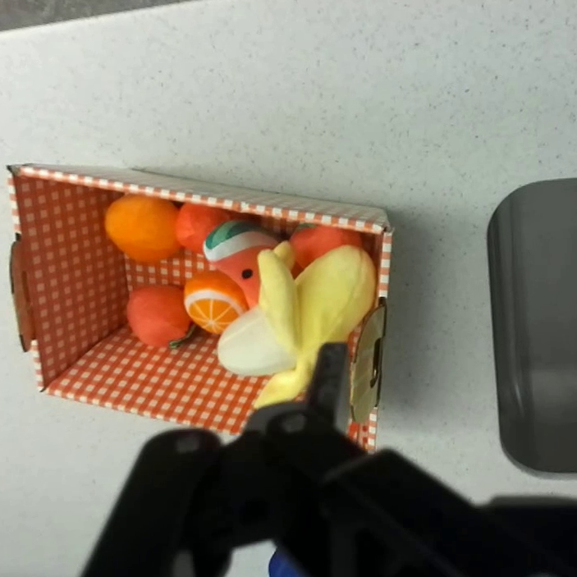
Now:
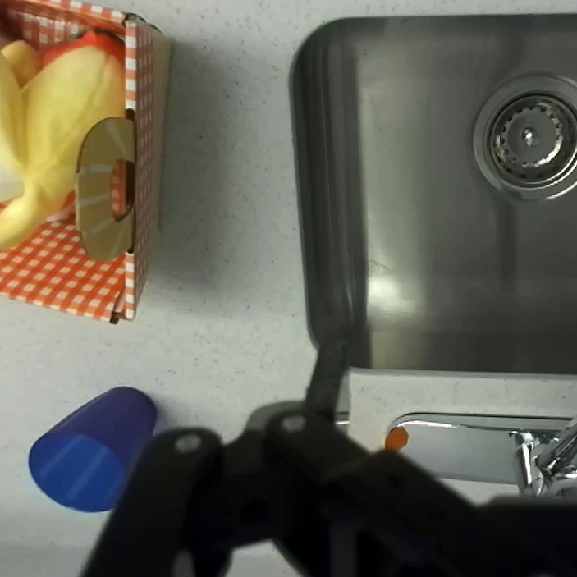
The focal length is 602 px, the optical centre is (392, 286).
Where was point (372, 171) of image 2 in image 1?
[534, 277]
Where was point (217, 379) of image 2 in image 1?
hidden
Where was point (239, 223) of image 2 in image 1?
[439, 353]
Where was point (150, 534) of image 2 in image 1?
on the gripper
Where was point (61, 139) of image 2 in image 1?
[330, 326]
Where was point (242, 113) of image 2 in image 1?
[444, 263]
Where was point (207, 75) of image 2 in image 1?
[413, 235]
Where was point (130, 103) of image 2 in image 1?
[383, 292]
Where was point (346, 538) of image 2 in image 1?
on the gripper
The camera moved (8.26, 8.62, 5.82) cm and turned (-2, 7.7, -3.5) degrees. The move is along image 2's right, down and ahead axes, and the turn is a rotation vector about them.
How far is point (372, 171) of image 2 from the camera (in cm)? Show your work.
Match in image 1: (534, 277)
Lens distortion: small
With the camera's turn undone = (534, 277) rotated by (2, -7.7, 3.5) degrees = (452, 262)
Disparity in y = 262 − 171 = 91 px
Pixels from centre = 262 − 286 = -24 px
Depth = (focal length × move down − pixels from centre × move ahead) / disparity = (602 × 8.62 − (-24) × 5.82) / 91 = (5189.24 − (-139.68)) / 91 = 5328.92 / 91 = 58.6 cm
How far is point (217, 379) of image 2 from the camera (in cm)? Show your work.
Match in image 1: hidden, so can't triangulate
Depth ≈ 51.1 cm
